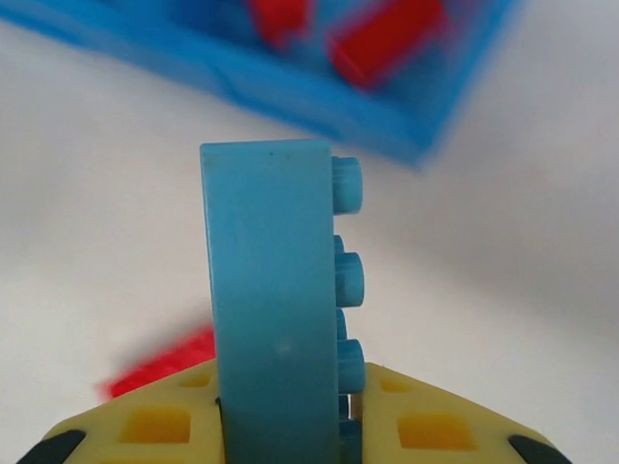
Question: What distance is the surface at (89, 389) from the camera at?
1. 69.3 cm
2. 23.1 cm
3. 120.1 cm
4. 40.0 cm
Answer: 2

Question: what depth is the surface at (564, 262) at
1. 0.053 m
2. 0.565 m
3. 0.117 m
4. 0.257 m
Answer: 4

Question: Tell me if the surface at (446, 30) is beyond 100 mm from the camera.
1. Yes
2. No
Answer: 1

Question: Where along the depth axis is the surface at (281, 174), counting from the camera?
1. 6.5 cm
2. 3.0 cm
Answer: 1

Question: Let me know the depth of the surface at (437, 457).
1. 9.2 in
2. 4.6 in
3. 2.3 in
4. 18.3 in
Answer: 3

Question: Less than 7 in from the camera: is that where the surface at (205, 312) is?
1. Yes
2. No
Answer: 2

